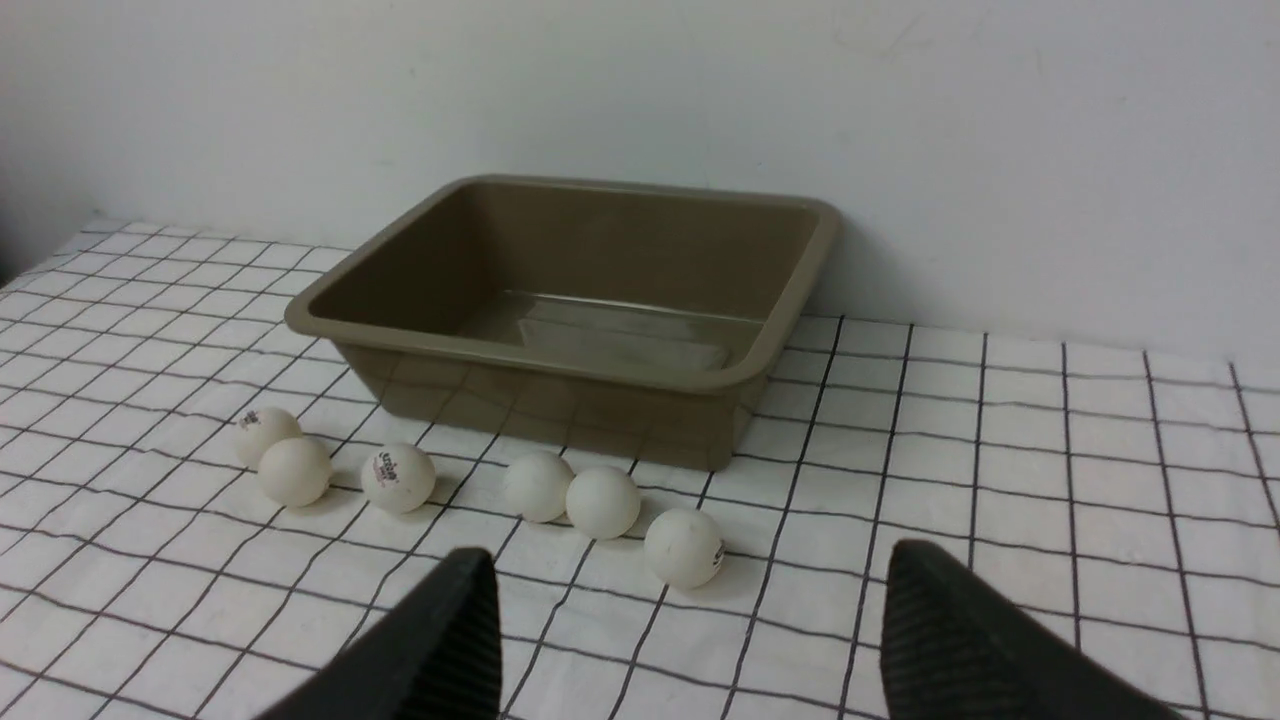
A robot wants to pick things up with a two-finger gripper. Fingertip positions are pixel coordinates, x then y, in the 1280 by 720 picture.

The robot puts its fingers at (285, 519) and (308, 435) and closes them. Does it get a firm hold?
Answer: No

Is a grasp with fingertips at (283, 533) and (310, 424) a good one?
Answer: No

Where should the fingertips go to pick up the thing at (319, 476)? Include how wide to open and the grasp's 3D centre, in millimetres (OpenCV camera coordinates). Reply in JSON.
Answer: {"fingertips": [[238, 475], [356, 472]], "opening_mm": 62, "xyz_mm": [-187, 51, 470]}

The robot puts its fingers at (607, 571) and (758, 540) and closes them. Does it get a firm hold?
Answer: Yes

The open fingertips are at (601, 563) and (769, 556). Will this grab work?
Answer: Yes

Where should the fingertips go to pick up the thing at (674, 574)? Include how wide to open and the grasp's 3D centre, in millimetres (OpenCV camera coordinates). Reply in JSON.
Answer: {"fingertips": [[623, 564], [746, 556]], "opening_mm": 56, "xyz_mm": [11, 83, 409]}

